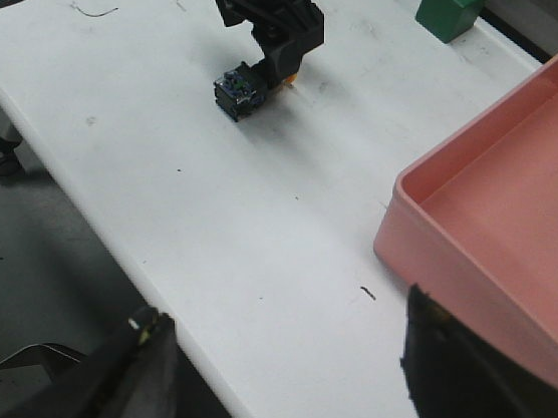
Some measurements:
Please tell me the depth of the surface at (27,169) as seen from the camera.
Approximately 129 centimetres
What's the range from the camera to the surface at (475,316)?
Approximately 35 centimetres
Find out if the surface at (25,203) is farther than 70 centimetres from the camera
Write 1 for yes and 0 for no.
1
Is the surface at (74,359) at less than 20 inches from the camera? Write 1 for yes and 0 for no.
0
